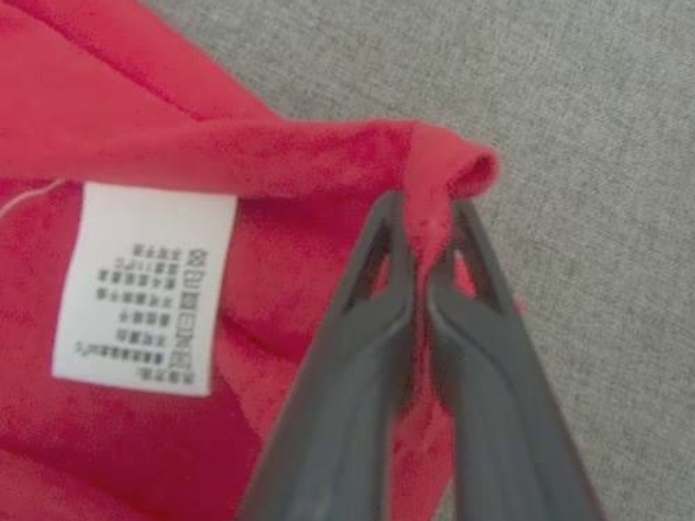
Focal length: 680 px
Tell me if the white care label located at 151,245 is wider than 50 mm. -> No.
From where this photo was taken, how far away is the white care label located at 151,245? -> Its depth is about 12.9 cm.
